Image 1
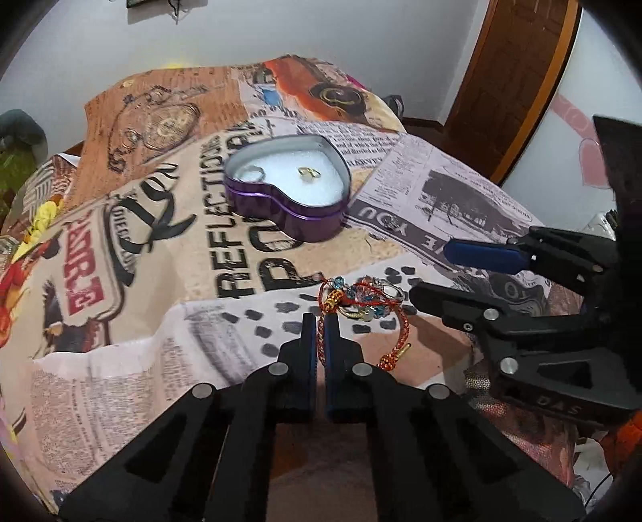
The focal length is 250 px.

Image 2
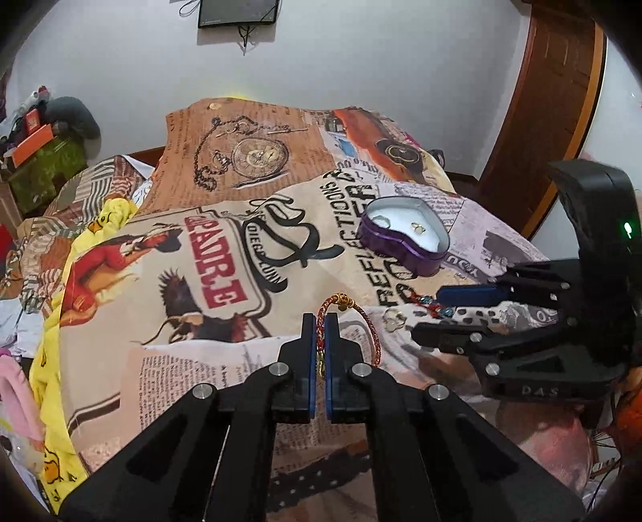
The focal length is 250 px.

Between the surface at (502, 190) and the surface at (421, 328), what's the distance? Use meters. 2.188
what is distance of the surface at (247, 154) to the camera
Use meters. 0.502
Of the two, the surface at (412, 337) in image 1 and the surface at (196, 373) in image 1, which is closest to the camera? surface at (196, 373) in image 1
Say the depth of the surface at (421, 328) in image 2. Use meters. 0.148
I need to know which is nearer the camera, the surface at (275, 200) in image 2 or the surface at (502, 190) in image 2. surface at (275, 200) in image 2
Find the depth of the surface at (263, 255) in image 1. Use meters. 0.162
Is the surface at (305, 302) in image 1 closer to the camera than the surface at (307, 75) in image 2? yes
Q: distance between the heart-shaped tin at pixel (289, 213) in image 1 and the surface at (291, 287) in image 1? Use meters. 0.050
